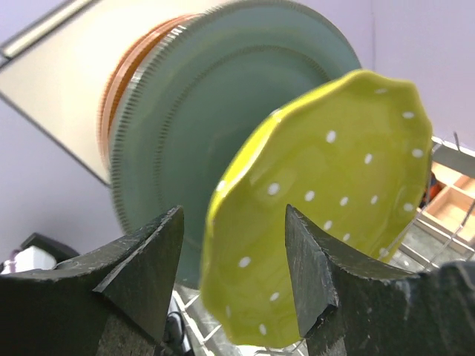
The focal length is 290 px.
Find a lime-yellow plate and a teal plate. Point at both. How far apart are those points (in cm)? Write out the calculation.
Lime-yellow plate: pixel (342, 153), depth ≈ 18.3 cm
Teal plate: pixel (226, 68), depth ≈ 18.2 cm
Difference across the image ≈ 9.0 cm
Depth difference = 18.3 − 18.2 = 0.1 cm
Straight-line distance = √(difference across the image² + depth difference²) = √(9.0² + 0.1²) = 9.0 cm
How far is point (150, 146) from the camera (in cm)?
17.2
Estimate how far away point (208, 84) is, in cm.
18.0
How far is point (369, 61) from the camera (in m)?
0.713
